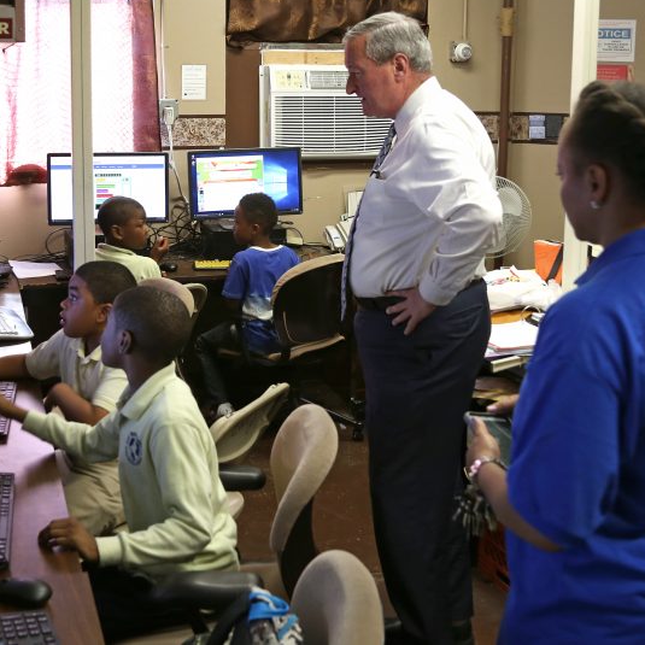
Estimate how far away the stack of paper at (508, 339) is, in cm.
336.5
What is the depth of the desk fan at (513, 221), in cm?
439.8
